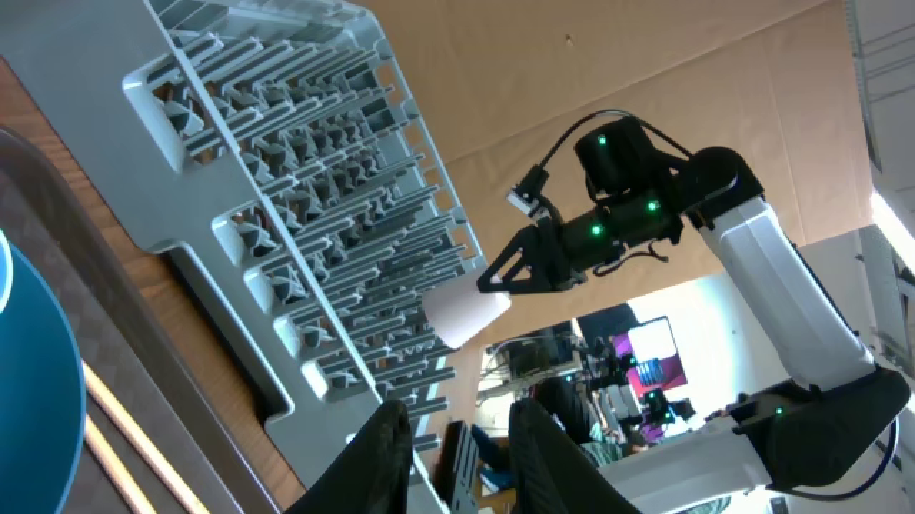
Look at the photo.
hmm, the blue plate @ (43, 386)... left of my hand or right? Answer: left
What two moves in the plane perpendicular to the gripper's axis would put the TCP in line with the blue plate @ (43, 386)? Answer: left by 7.3 inches, down by 2.7 inches
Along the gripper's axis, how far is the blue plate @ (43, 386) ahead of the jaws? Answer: 3.4 inches
